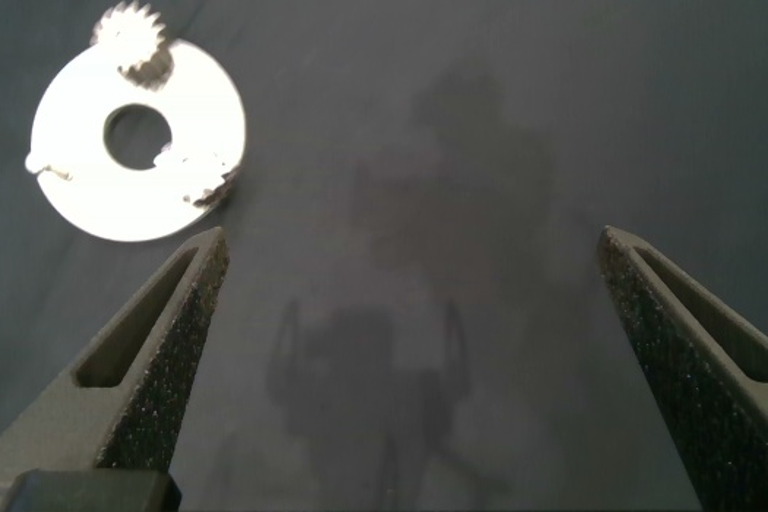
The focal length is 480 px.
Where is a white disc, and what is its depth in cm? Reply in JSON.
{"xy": [139, 139], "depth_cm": 32.1}
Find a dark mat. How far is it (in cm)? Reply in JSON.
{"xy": [508, 174], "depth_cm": 32.5}
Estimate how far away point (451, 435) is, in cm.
31.0
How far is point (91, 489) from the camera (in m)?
0.06
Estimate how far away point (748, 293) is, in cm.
32.2
